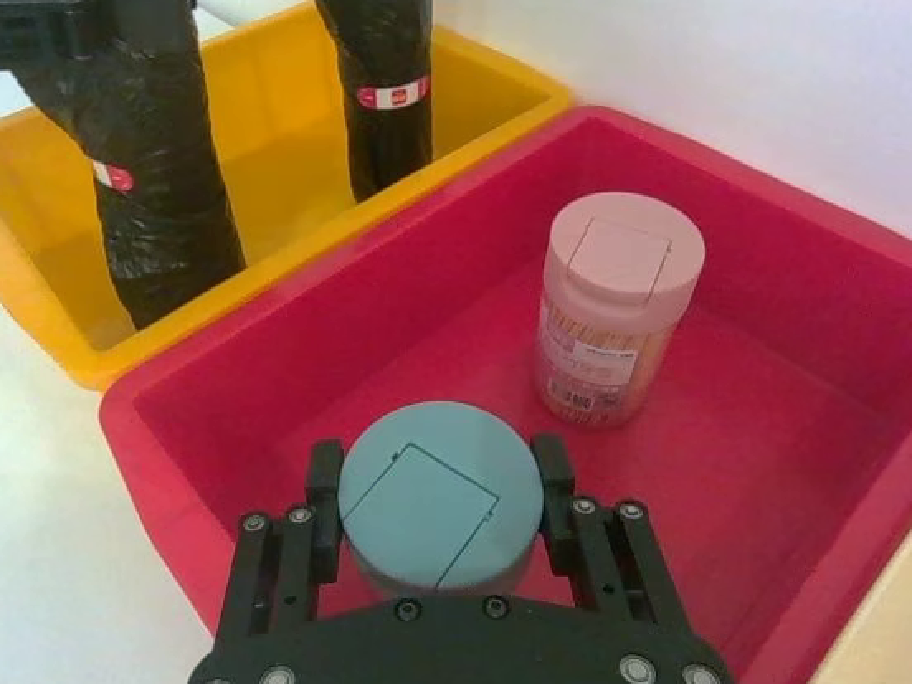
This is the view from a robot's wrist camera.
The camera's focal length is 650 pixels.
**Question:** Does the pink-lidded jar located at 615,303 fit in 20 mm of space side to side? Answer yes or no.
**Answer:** No

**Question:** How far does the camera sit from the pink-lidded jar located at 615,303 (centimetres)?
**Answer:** Around 20.0 cm

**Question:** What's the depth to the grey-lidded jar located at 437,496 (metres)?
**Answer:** Around 0.144 m

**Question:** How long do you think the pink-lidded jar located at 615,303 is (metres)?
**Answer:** Around 0.087 m

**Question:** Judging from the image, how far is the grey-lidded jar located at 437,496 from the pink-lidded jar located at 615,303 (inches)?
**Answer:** Around 3.6 in

